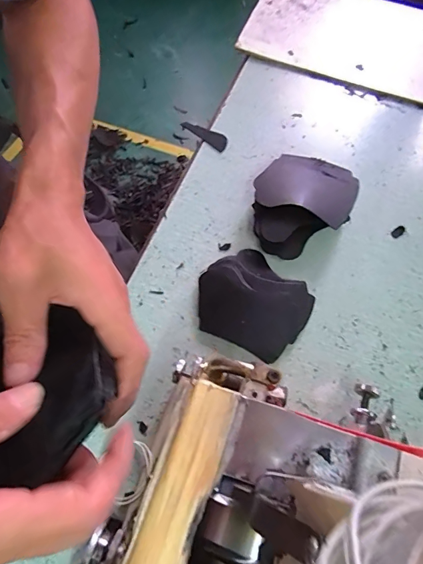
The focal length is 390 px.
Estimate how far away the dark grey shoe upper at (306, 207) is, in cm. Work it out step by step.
Endpoints: (252, 205), (354, 204)
Actual size ≈ 13.1 cm
Size in the image = sqrt((354 - 252)^2 + (205 - 204)^2) = 102 px
Depth = focal length * actual size / size in the image = 390 * 13.1 / 102 = 50.1 cm
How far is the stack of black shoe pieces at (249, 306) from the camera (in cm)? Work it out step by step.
Endpoints: (200, 275), (304, 328)
Actual size ≈ 13.8 cm
Size in the image = sqrt((304 - 200)^2 + (328 - 275)^2) = 117 px
Depth = focal length * actual size / size in the image = 390 * 13.8 / 117 = 46.0 cm
